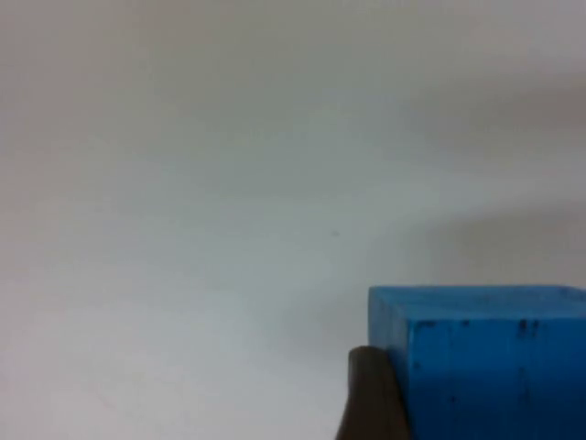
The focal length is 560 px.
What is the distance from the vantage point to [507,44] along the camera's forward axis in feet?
0.72

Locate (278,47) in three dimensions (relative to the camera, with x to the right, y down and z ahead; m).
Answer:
(-0.005, -0.075, 0.222)

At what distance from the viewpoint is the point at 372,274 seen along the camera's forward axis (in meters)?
0.22

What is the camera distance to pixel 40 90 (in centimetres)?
22.4

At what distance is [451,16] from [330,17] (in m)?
0.05

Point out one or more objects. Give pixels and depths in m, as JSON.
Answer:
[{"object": "large blue block", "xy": [481, 362], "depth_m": 0.093}]

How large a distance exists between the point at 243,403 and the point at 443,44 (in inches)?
6.39

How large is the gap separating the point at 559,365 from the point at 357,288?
130 millimetres

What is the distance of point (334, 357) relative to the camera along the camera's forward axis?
0.727 ft

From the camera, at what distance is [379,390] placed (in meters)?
0.10

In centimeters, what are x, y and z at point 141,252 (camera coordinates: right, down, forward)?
(-6.0, 0.7, 22.3)

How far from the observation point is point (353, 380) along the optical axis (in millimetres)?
101

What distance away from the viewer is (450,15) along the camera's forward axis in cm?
22.1

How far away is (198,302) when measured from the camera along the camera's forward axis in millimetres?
223

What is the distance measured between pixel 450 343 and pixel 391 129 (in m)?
0.14

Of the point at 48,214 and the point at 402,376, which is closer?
the point at 402,376

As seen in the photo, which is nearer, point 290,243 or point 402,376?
point 402,376
